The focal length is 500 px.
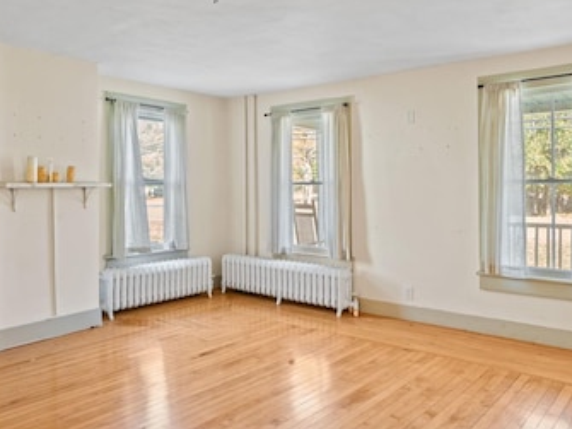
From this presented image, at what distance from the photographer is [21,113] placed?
4405 mm

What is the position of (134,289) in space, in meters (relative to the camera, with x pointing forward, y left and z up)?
(5.54, 1.71, -0.83)

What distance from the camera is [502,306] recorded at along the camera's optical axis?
491 cm

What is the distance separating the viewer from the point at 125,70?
17.1ft

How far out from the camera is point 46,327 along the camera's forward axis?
15.2ft

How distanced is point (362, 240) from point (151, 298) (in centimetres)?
252

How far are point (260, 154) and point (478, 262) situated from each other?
3048mm

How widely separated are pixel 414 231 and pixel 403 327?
100 cm

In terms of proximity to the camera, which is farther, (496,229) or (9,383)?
(496,229)

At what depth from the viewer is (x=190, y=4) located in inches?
131

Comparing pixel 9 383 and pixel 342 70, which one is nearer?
pixel 9 383

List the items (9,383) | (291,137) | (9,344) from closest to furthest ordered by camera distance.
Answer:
(9,383)
(9,344)
(291,137)

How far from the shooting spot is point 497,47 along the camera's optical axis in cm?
448

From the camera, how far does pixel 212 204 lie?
688 centimetres

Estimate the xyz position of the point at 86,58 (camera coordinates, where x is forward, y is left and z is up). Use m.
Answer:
(4.75, 1.97, 1.53)

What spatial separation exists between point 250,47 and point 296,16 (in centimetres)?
87

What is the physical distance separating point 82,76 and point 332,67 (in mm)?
2533

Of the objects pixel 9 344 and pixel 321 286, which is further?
pixel 321 286

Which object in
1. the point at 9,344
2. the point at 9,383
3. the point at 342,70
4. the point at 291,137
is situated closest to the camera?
the point at 9,383

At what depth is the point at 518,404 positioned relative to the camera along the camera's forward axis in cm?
341

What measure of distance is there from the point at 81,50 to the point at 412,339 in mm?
4078

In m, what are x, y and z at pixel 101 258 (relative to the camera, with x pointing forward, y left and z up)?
(5.53, 2.08, -0.49)

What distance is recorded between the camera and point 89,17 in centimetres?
357
